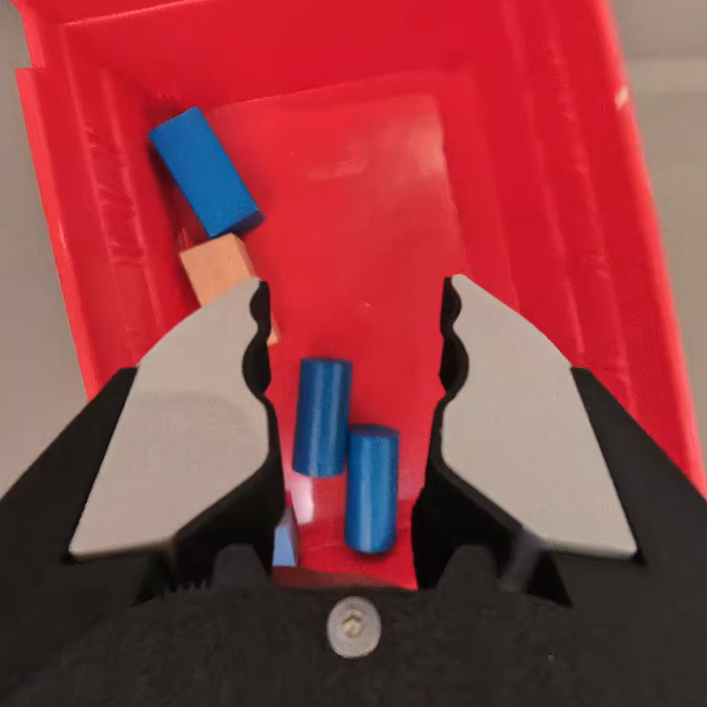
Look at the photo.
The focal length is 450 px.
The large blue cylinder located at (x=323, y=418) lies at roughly 24 centimetres from the camera.
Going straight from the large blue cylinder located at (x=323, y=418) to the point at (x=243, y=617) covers 19 centimetres.
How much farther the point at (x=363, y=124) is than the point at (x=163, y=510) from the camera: 18 centimetres.
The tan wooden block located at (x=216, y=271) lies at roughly 23 centimetres from the camera.
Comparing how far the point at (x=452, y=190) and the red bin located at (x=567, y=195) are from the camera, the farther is the point at (x=452, y=190).
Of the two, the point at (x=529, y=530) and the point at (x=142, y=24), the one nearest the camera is the point at (x=529, y=530).
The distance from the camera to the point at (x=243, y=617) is 5 centimetres.
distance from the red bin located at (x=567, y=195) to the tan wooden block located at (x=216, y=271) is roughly 17 centimetres
